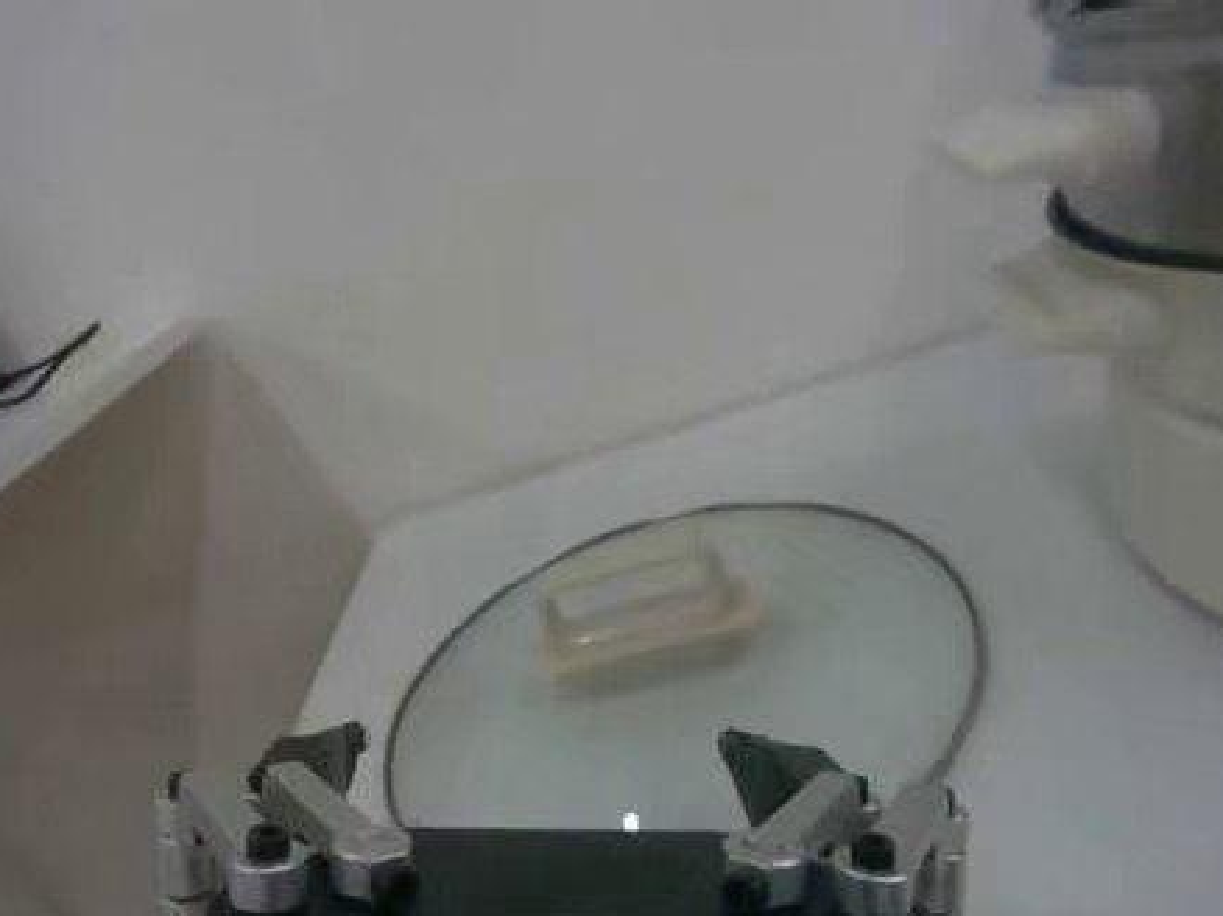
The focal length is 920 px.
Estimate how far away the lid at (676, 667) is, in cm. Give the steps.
Real size ≈ 28.0 cm
Opposite edges: (425, 667), (984, 667)
Apparent size = 984 - 425 = 559 px
Distance = focal length * real size / apparent size = 920 * 28.0 / 559 = 46.1 cm
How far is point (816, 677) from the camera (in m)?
0.40
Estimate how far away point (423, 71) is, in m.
0.58
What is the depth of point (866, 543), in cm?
46.5
